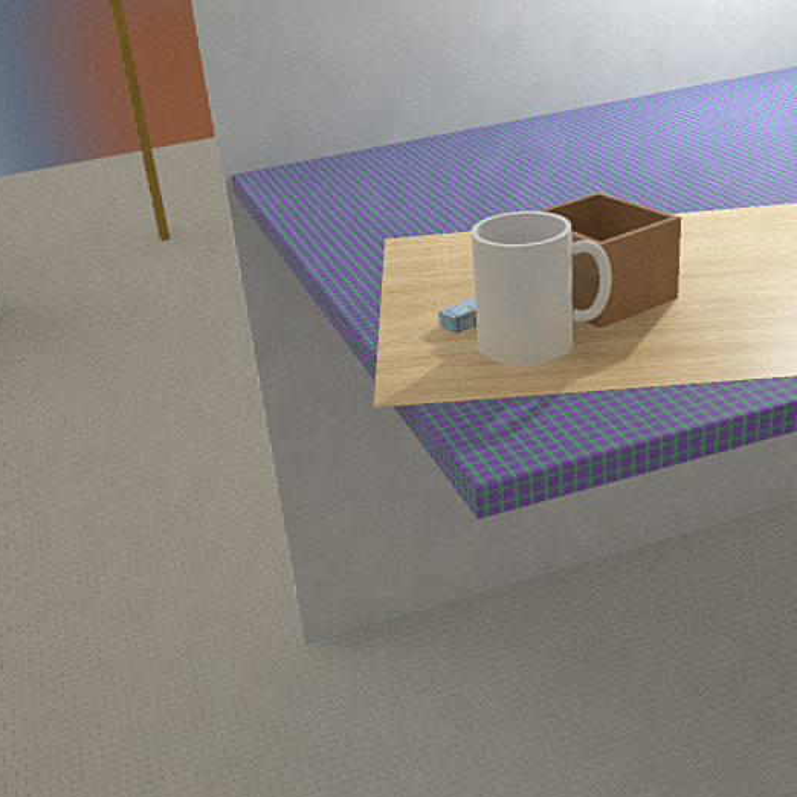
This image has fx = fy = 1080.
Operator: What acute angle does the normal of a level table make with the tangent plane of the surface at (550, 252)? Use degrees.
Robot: Approximately 0°.
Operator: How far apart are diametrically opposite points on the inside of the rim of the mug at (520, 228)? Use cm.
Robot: Approximately 7.7cm.
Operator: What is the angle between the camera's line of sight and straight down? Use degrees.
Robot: Approximately 62°.
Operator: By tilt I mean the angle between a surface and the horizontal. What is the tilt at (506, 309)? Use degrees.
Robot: Approximately 90°.
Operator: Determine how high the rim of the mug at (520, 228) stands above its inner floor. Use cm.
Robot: Approximately 10.8cm.
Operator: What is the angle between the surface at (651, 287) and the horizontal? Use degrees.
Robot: Approximately 90°.
